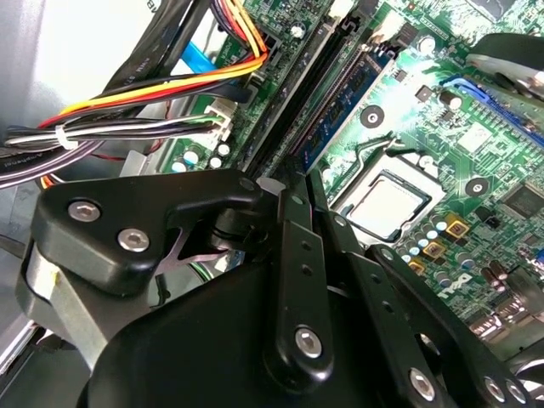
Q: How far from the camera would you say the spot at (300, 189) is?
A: roughly 14.3 centimetres
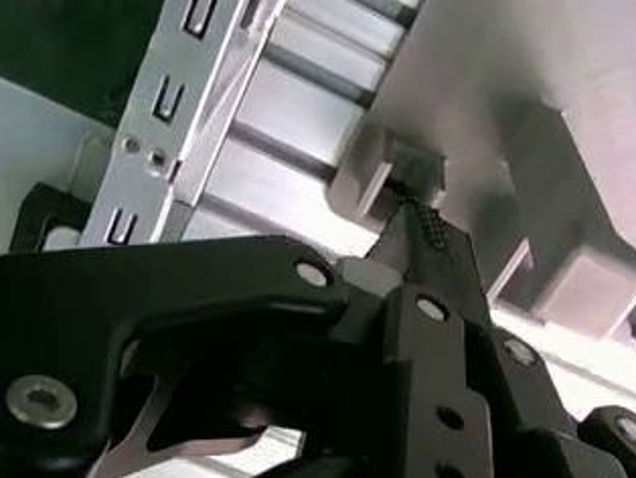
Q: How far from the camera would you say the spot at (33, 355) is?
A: roughly 8.2 centimetres
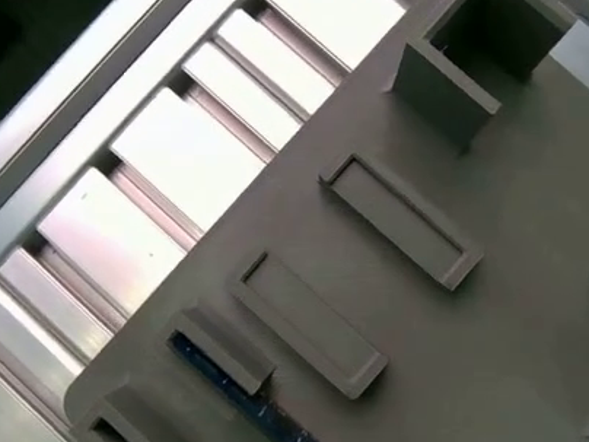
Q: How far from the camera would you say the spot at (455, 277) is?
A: roughly 18.5 centimetres
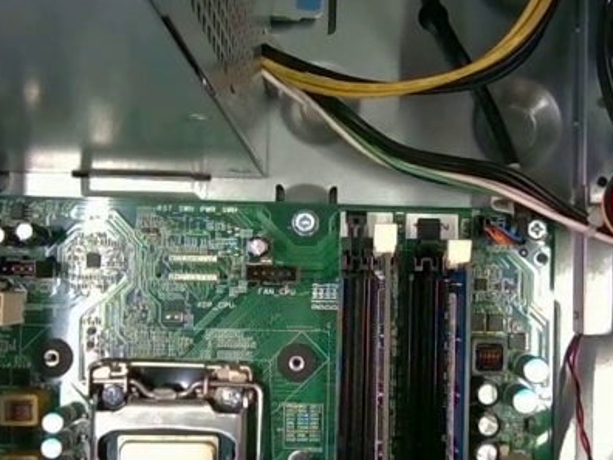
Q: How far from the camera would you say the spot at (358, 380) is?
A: roughly 17.1 centimetres
